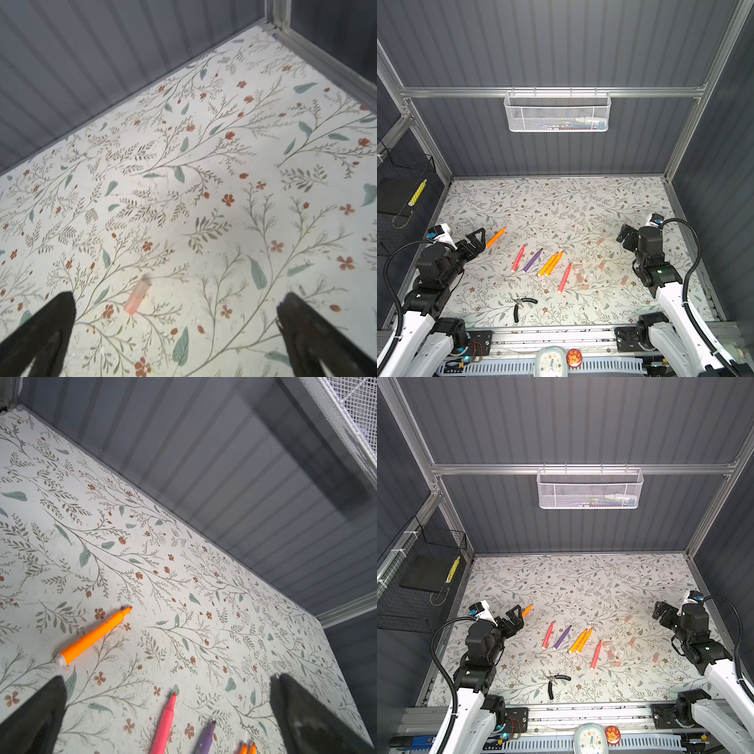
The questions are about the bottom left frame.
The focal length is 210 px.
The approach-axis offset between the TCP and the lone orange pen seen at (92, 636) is 14 cm.
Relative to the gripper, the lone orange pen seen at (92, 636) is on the left.
